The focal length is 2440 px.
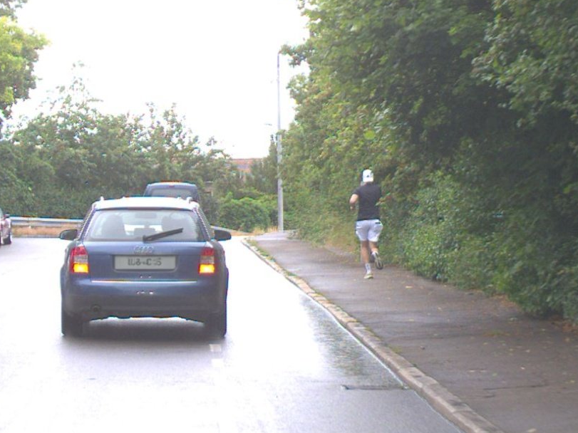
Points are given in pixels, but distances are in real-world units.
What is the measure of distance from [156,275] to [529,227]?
4.96 m

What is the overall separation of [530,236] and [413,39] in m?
4.94

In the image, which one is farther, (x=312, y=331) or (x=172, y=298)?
(x=312, y=331)

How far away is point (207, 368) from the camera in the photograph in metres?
21.0

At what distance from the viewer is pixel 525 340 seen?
2358cm

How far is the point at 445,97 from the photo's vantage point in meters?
24.5

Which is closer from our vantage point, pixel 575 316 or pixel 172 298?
pixel 172 298

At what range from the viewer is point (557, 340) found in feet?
76.9

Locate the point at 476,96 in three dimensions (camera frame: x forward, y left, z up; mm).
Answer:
(23058, -1761, 1124)

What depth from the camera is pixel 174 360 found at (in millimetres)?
21857

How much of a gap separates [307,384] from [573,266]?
17.5 ft

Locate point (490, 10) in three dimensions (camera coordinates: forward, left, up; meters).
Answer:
(24.67, -2.03, 2.06)

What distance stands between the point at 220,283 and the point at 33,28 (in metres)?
49.5

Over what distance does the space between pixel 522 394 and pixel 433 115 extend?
8.40 m

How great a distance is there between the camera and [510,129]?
2440cm

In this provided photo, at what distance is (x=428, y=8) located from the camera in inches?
919

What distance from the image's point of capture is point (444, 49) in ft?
76.6

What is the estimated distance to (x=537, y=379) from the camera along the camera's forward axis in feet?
62.2

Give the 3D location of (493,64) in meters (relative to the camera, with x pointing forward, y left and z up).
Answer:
(23.69, -1.98, 1.46)

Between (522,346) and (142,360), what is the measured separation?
359 cm
